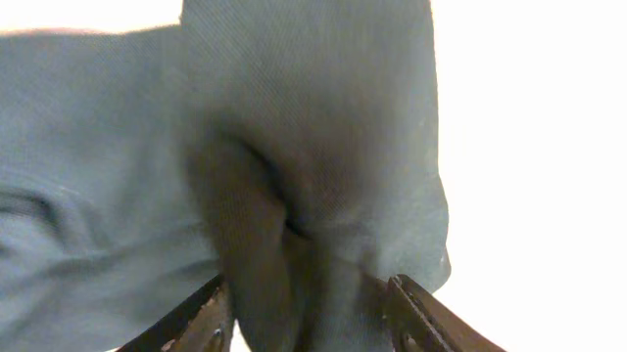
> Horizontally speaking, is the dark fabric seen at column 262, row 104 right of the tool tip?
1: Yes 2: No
2
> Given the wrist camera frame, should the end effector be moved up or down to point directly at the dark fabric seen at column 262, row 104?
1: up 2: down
1
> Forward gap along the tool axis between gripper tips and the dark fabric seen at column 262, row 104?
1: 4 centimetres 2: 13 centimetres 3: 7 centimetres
1
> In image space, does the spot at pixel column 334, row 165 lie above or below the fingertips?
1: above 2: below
1
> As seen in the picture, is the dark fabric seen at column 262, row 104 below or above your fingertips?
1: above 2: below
1
